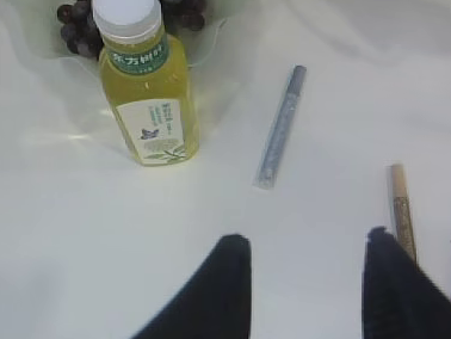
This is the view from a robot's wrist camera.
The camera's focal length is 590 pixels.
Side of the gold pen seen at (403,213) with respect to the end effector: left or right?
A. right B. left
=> A. right
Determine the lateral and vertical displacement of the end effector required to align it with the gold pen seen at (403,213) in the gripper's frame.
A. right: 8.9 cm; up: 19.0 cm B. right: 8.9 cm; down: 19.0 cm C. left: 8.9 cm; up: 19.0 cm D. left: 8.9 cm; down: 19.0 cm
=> B. right: 8.9 cm; down: 19.0 cm
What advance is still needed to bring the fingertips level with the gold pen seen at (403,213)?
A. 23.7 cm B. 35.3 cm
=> B. 35.3 cm
